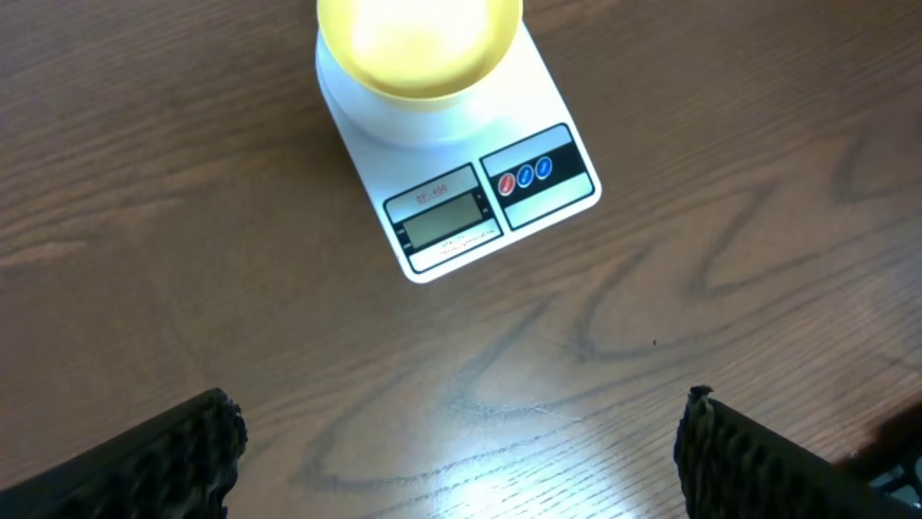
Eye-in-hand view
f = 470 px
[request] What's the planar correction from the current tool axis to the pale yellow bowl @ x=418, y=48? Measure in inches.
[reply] Move the gripper 1.2 inches left and 2.4 inches up.
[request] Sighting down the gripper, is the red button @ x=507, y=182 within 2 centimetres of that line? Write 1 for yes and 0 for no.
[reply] 0
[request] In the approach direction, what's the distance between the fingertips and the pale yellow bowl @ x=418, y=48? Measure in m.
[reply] Looks like 0.269 metres.
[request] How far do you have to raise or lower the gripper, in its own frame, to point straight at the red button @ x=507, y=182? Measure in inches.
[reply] The up/down move of the end effector in its own frame that lines it up with the red button @ x=507, y=182 is 0.9 inches down.
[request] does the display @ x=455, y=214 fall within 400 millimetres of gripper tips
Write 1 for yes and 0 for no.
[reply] 1
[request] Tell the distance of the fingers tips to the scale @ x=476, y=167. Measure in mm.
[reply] Around 250 millimetres, I'd say.
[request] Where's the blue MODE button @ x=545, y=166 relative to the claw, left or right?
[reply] Right for the blue MODE button @ x=545, y=166.
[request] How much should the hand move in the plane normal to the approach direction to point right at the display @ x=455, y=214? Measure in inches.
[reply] To center the display @ x=455, y=214 on the tool axis, the gripper moves 0.2 inches left and 1.7 inches down.
